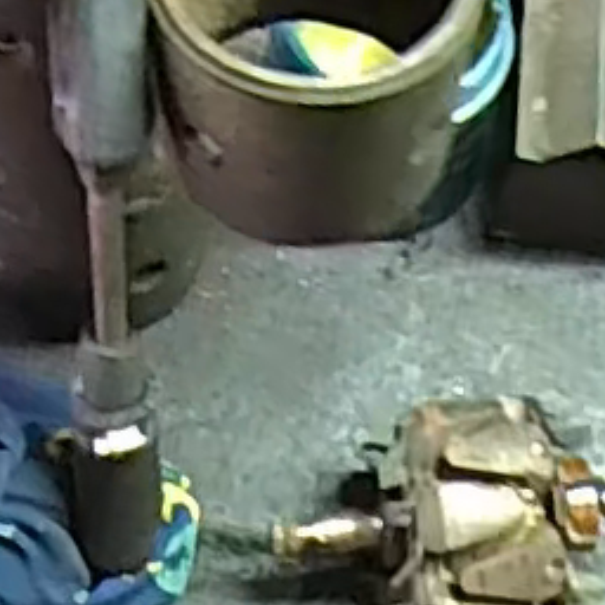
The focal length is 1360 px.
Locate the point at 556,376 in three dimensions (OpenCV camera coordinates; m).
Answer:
(0.104, 0.031, 0.556)

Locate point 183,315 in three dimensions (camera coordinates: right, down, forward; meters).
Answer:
(-0.049, 0.005, 0.564)

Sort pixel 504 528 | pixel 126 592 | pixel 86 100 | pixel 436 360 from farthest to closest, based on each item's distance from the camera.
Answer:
pixel 436 360 > pixel 126 592 > pixel 504 528 > pixel 86 100

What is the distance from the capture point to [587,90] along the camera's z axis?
1.685 ft

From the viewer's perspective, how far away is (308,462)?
538 mm

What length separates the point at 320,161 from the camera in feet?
1.229

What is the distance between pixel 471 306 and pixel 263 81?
24.6cm

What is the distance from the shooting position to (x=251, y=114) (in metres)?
0.357

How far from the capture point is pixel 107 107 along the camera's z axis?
0.368m

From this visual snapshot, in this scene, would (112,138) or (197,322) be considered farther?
(197,322)

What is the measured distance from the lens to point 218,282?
574 millimetres

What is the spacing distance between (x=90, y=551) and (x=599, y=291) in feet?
0.778

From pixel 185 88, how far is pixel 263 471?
21.1cm

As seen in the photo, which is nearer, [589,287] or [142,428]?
[142,428]

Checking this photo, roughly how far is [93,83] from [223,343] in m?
0.213

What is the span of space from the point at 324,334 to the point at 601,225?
0.395 feet

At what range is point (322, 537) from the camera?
0.476 m

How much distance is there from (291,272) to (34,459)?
5.63 inches

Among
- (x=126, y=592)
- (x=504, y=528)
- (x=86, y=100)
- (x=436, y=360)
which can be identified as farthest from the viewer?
(x=436, y=360)

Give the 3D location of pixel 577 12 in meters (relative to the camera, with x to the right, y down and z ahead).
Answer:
(0.106, -0.112, 0.527)

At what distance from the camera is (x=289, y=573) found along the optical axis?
52.3 cm

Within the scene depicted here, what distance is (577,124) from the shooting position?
511 mm

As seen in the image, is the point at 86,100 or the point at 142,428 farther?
the point at 142,428
